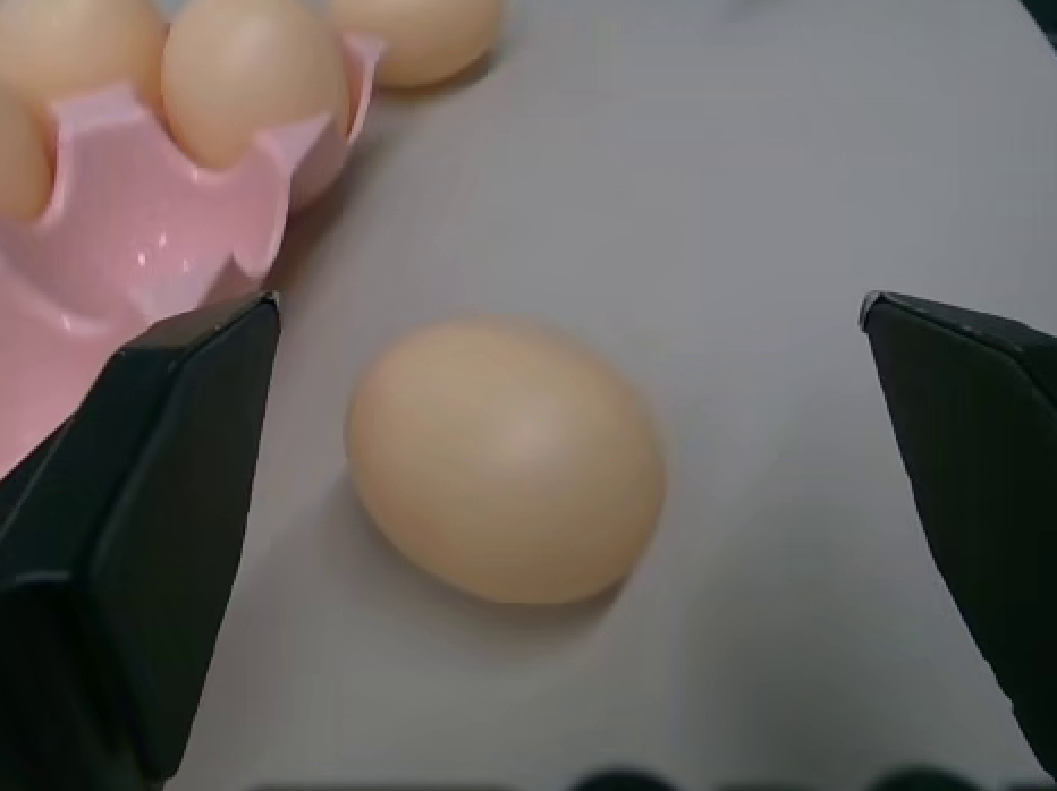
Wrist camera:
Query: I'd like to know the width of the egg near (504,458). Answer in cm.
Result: 4.3
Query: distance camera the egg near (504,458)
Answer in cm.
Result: 11.4
